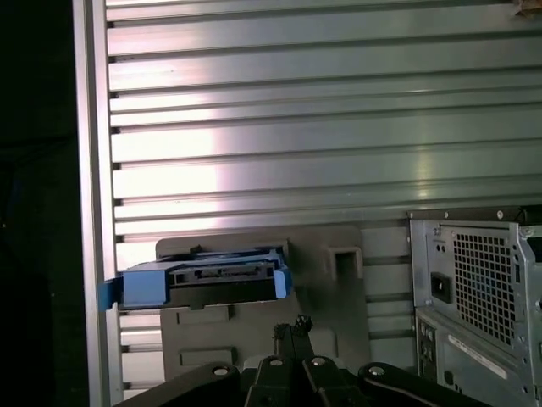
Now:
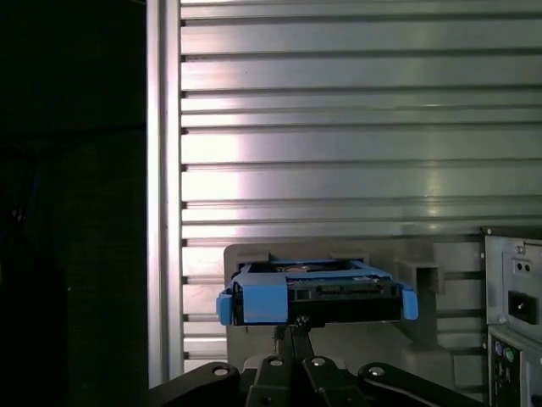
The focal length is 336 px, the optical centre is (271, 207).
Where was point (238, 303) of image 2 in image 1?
[121, 289]
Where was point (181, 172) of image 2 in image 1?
[113, 170]
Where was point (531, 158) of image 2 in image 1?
[454, 142]
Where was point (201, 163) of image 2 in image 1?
[134, 160]
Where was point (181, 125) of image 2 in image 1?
[111, 125]
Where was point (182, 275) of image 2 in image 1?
[117, 270]
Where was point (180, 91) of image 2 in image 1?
[109, 91]
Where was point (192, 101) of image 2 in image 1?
[122, 101]
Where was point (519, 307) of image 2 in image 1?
[439, 287]
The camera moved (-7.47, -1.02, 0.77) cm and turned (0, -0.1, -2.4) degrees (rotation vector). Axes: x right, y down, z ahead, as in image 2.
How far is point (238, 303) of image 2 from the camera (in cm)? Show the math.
Same point in image 1: (121, 289)
Lens distortion: small
Corrected for the turn = (121, 289) rotated by (0, 0.1, 2.4) degrees = (118, 283)
Shift in x = 118 - 238 = -120 px
Pixels from centre = 118 - 271 = -153 px
Depth = (focal length · move right - pixels from centre · move ahead) / shift = (336 · (-7.47) - (-153) · 0.77) / (-120) = (-2509.92 - (-117.81)) / (-120) = -2392.11 / (-120) = 19.9 cm
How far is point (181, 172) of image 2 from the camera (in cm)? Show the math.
Same point in image 1: (113, 170)
Lens distortion: small
Corrected for the turn = (113, 170) rotated by (0, 0.1, 2.4) degrees = (115, 163)
Shift in x = 115 - 181 = -66 px
Pixels from centre = 115 - 271 = -156 px
Depth = (focal length · move right - pixels from centre · move ahead) / shift = (336 · (-7.47) - (-156) · 0.77) / (-66) = (-2509.92 - (-120.12)) / (-66) = -2389.8 / (-66) = 36.2 cm
